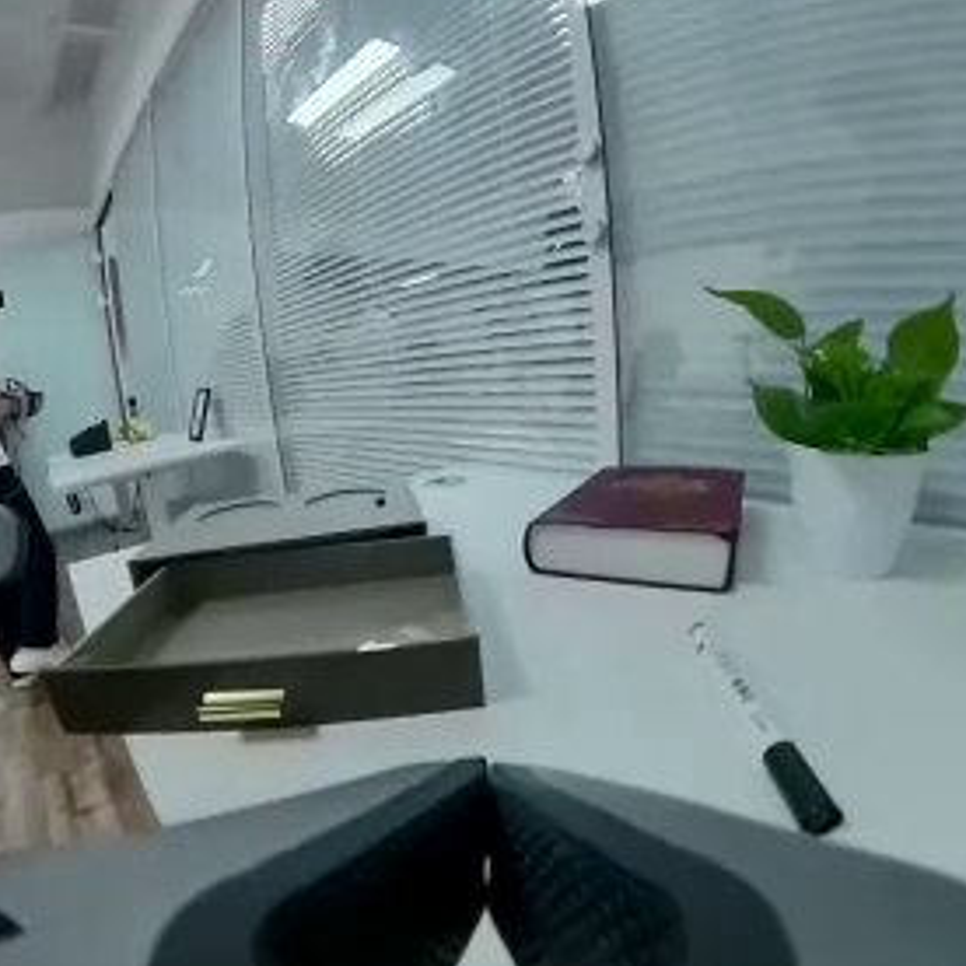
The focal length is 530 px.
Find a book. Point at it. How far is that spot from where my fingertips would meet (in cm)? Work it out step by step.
Where the fingertips would meet: at (472, 760), depth ≈ 10.7 cm
Book: at (638, 523), depth ≈ 38.8 cm
Forward = object depth - fingertip depth = 38.8 - 10.7 = 28.1 cm
Right of the fingertips ≈ 10.7 cm
Down from the fingertips ≈ -4.5 cm
Total distance = √(forward² + right² + down²) = √(28.1² + 10.7² + (-4.5)²) = 30.4 cm
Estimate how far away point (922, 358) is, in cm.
32.2
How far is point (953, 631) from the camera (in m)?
0.27
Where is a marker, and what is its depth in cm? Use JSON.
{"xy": [761, 726], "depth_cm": 20.8}
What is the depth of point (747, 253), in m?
0.52
